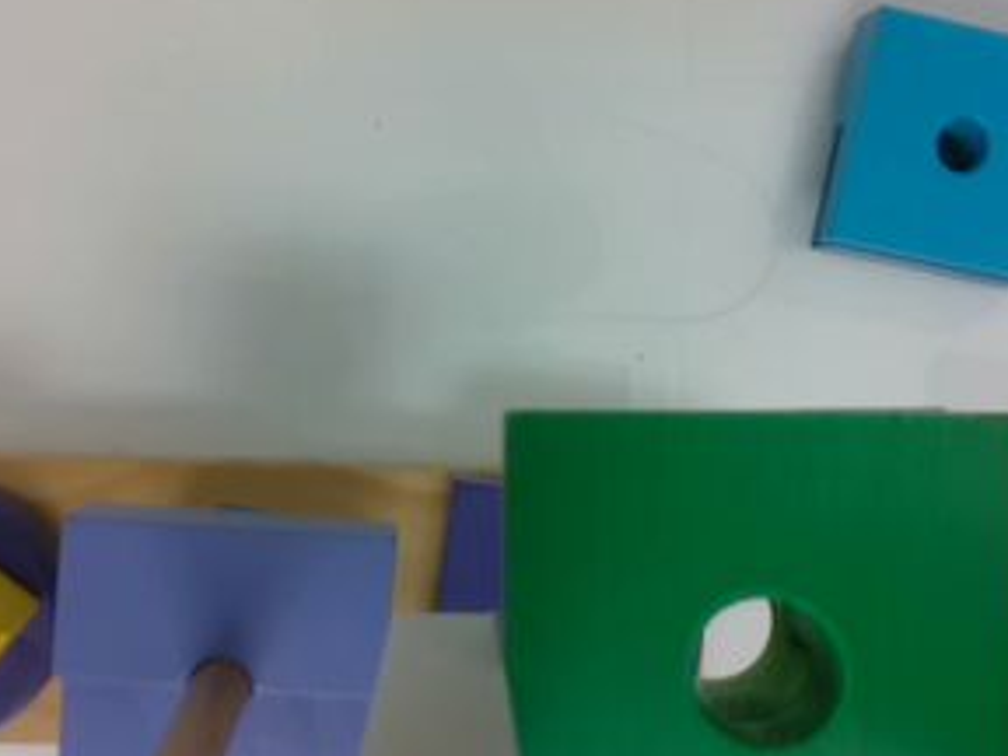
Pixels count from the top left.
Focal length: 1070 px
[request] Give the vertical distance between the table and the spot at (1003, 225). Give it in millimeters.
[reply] About 24 millimetres
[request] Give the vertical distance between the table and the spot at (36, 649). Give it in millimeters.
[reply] About 38 millimetres
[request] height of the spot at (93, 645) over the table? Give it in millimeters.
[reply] About 90 millimetres
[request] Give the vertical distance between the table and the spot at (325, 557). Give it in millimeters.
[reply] About 88 millimetres
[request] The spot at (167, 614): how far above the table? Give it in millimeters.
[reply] About 90 millimetres
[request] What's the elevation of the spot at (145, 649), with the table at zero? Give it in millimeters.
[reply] About 90 millimetres
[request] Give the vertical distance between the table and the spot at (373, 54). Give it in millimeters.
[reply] About 0 millimetres
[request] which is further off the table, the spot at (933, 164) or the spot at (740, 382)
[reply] The spot at (933, 164)
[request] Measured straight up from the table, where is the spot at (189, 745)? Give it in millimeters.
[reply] About 136 millimetres
